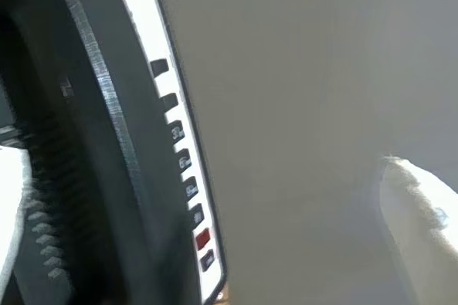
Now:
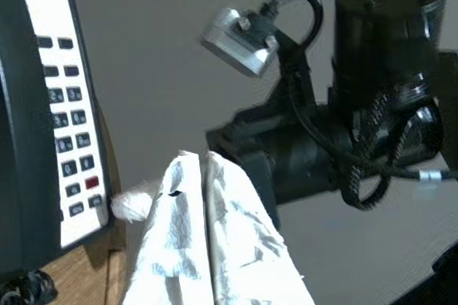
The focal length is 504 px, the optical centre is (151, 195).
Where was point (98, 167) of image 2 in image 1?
[208, 216]
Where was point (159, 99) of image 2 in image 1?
[205, 76]
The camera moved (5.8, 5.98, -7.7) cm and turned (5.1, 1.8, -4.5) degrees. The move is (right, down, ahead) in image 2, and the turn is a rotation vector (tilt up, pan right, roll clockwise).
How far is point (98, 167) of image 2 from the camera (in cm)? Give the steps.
In image 1: (208, 216)
Lens distortion: small
With the camera's turn undone = (208, 216) rotated by (-5.1, -1.8, 4.5) degrees = (189, 265)
Parallax in y = 265 - 167 = 98 px
Pixels from centre = 265 - 195 = 70 px
Depth = (focal length × move down - pixels from centre × move ahead) / parallax = (504 × 5.98 - 70 × (-7.7)) / 98 = (3013.92 - (-539)) / 98 = 3552.92 / 98 = 36.3 cm
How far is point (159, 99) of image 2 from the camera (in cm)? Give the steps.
In image 1: (205, 76)
Lens distortion: small
With the camera's turn undone = (205, 76) rotated by (-5.1, -1.8, 4.5) degrees = (196, 127)
Parallax in x = 196 - 159 = 37 px
Pixels from centre = 196 - 151 = 45 px
Depth = (focal length × move right - pixels from centre × move ahead) / parallax = (504 × 5.8 - 45 × (-7.7)) / 37 = (2923.2 - (-346.5)) / 37 = 3269.7 / 37 = 88.4 cm
